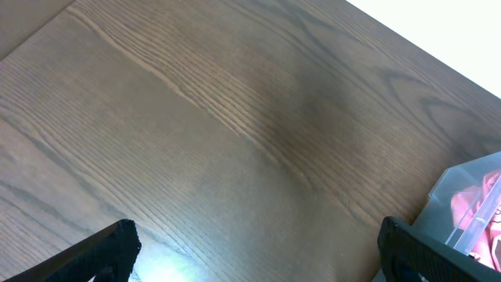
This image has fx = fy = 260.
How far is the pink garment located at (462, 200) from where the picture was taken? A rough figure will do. Around 13 inches
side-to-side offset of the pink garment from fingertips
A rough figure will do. 11 inches to the right
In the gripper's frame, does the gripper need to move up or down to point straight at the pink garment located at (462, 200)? Down
